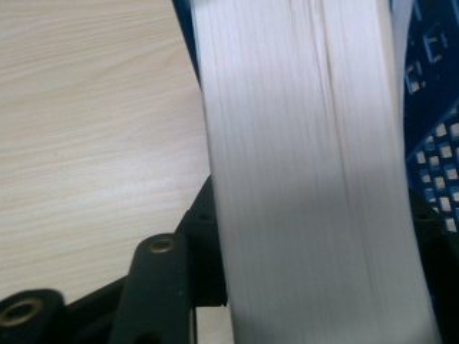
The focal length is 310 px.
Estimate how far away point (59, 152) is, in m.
0.281
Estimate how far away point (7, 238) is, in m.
0.273
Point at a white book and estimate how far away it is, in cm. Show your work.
Pixel: (301, 80)
Endpoints: (214, 180), (404, 163)
Size in the image = √((404 − 214)² + (180 − 163)²) = 191 px
Real size ≈ 4.2 cm
Distance = focal length × real size ÷ size in the image = 310 × 4.2 ÷ 191 = 6.8 cm
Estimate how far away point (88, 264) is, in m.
0.276
